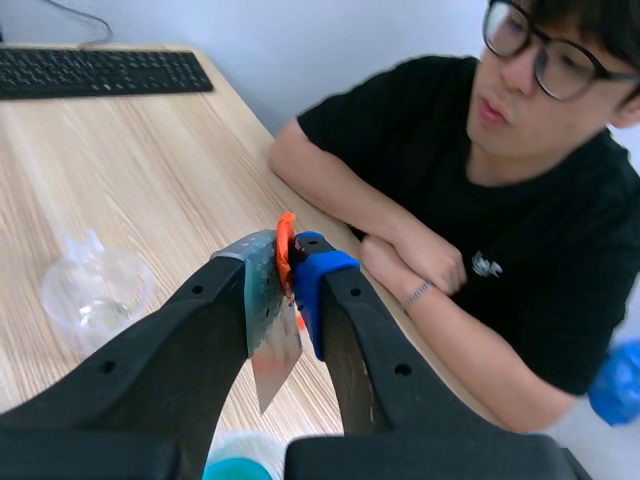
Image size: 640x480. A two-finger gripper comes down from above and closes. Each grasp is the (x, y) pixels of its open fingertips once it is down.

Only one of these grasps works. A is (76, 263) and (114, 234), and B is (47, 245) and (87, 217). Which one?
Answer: A

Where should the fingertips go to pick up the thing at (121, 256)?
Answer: [[98, 265], [119, 247]]

